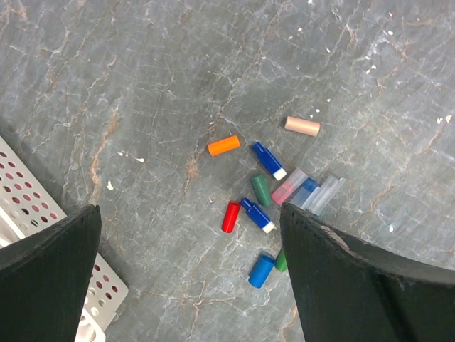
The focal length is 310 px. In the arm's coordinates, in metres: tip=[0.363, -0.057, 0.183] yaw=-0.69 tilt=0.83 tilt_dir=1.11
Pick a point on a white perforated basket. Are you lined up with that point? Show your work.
White perforated basket: at (5, 192)
Going straight down, the gripper lands at: (230, 176)
Error right in the image ~ -0.213 m
Error up in the image ~ -0.012 m
Image right, in the arm's axes = (cos(yaw), sin(yaw)) = (cos(-0.69), sin(-0.69)) = (0.771, -0.637)
Image up, in the arm's axes = (-sin(yaw), cos(yaw)) = (0.637, 0.771)
Move = error right * image right + error up * image up = -0.213 * (0.771, -0.637) + (-0.012) * (0.637, 0.771) = (-0.172, 0.126) m
New position = tip + move = (0.363, -0.057) + (-0.172, 0.126) = (0.191, 0.069) m
Length of the move = sqrt((-0.172)**2 + 0.126**2) = 0.213 m
Lined up (within 0.02 m)? 0.213 >= 0.02, so no
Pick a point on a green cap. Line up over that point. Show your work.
Green cap: at (258, 181)
Going straight down, the gripper lands at: (230, 176)
Error right in the image ~ 0.027 m
Error up in the image ~ -0.003 m
Image right, in the arm's axes = (cos(yaw), sin(yaw)) = (cos(-0.69), sin(-0.69)) = (0.771, -0.637)
Image up, in the arm's axes = (-sin(yaw), cos(yaw)) = (0.637, 0.771)
Move = error right * image right + error up * image up = 0.027 * (0.771, -0.637) + (-0.003) * (0.637, 0.771) = (0.019, -0.020) m
New position = tip + move = (0.363, -0.057) + (0.019, -0.020) = (0.382, -0.077) m
Length of the move = sqrt(0.019**2 + (-0.020)**2) = 0.028 m
Lined up to begin with (within 0.02 m)? 0.028 >= 0.02, so no
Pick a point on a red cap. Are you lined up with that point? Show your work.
Red cap: at (233, 209)
Going straight down, the gripper lands at: (230, 176)
Error right in the image ~ 0.004 m
Error up in the image ~ -0.033 m
Image right, in the arm's axes = (cos(yaw), sin(yaw)) = (cos(-0.69), sin(-0.69)) = (0.771, -0.637)
Image up, in the arm's axes = (-sin(yaw), cos(yaw)) = (0.637, 0.771)
Move = error right * image right + error up * image up = 0.004 * (0.771, -0.637) + (-0.033) * (0.637, 0.771) = (-0.018, -0.028) m
New position = tip + move = (0.363, -0.057) + (-0.018, -0.028) = (0.345, -0.085) m
Length of the move = sqrt((-0.018)**2 + (-0.028)**2) = 0.033 m
Lined up (within 0.02 m)? 0.033 >= 0.02, so no
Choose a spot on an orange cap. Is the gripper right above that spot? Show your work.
Orange cap: at (227, 144)
Going straight down, the gripper lands at: (230, 176)
Error right in the image ~ -0.003 m
Error up in the image ~ 0.033 m
Image right, in the arm's axes = (cos(yaw), sin(yaw)) = (cos(-0.69), sin(-0.69)) = (0.771, -0.637)
Image up, in the arm's axes = (-sin(yaw), cos(yaw)) = (0.637, 0.771)
Move = error right * image right + error up * image up = -0.003 * (0.771, -0.637) + 0.033 * (0.637, 0.771) = (0.019, 0.027) m
New position = tip + move = (0.363, -0.057) + (0.019, 0.027) = (0.382, -0.030) m
Length of the move = sqrt(0.019**2 + 0.027**2) = 0.033 m
Lined up (within 0.02 m)? 0.033 >= 0.02, so no
